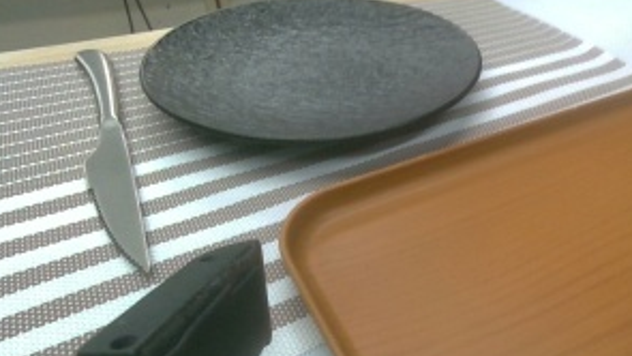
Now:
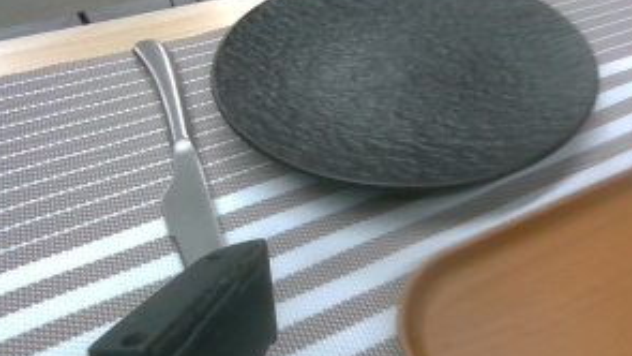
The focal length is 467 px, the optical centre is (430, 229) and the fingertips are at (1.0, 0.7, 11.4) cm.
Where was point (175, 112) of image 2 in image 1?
[106, 100]
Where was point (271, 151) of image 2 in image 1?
[186, 117]
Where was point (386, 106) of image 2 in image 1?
[299, 95]
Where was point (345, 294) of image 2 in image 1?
[244, 229]
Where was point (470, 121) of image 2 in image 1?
[370, 102]
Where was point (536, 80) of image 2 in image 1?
[431, 72]
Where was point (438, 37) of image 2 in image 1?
[351, 46]
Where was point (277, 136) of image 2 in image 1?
[195, 109]
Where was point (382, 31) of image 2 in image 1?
[303, 42]
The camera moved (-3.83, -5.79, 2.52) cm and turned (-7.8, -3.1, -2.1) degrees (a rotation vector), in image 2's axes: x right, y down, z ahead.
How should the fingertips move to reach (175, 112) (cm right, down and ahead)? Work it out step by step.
Match in image 1: (106, 100)
Lens distortion: small
Corrected for the turn = (106, 100) rotated by (7.8, 3.1, 2.1) degrees = (133, 23)
Shift in y = 23 - 112 = -89 px
Pixels from centre = 23 - 229 = -206 px
Depth = (focal length * move down - pixels from centre * move ahead) / shift = (467 * (-5.79) - (-206) * 2.52) / (-89) = (-2703.93 - (-519.12)) / (-89) = -2184.81 / (-89) = 24.5 cm
Right of the camera = (x - centre x) * depth / focal length = (175 - 430) * 24.5 / 467 = -13.4 cm
Down from the camera = (y - centre y) * depth / focal length = (112 - 229) * 24.5 / 467 = -6.1 cm
Offset = (right, down, depth) - fingertips = (-13.4, -6.1, 24.5) - (1.0, 0.7, 11.4) = (-14.4, -6.8, 13.1) cm
Would closing now pinch that exact spot? no
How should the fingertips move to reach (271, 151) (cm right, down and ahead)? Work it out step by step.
Match in image 1: (186, 117)
Lens distortion: small
Corrected for the turn = (186, 117) rotated by (7.8, 3.1, 2.1) degrees = (213, 42)
Shift in y = 42 - 151 = -109 px
Pixels from centre = 42 - 229 = -187 px
Depth = (focal length * move down - pixels from centre * move ahead) / shift = (467 * (-5.79) - (-187) * 2.52) / (-109) = (-2703.93 - (-471.24)) / (-109) = -2232.69 / (-109) = 20.5 cm
Right of the camera = (x - centre x) * depth / focal length = (271 - 430) * 20.5 / 467 = -7.0 cm
Down from the camera = (y - centre y) * depth / focal length = (151 - 229) * 20.5 / 467 = -3.4 cm
Offset = (right, down, depth) - fingertips = (-7.0, -3.4, 20.5) - (1.0, 0.7, 11.4) = (-8.0, -4.1, 9.1) cm
Would closing now pinch that exact spot? no
